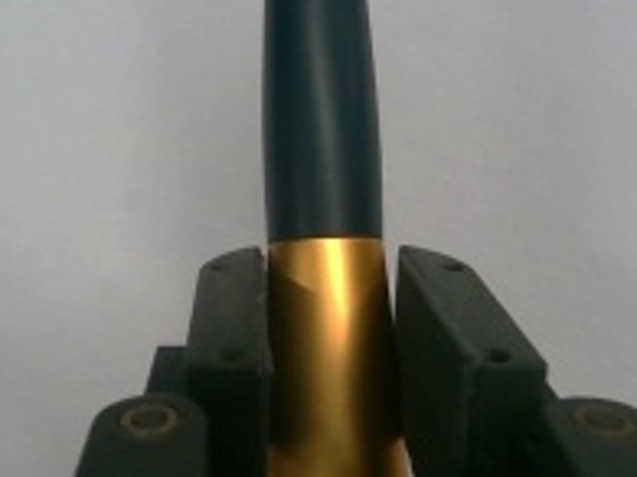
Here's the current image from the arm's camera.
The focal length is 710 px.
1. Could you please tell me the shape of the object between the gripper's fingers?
Long and roughly cylindrical
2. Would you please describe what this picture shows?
A dark gripper's two fingers are on either side of a long, rounded object with a shiny gold section and a dark section, against a plain pale grey background.
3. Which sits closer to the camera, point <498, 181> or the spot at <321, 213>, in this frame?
The spot at <321, 213>
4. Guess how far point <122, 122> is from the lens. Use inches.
7.1 inches
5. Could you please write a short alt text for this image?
A gold and dark cylindrical object sits between two black gripper fingers.
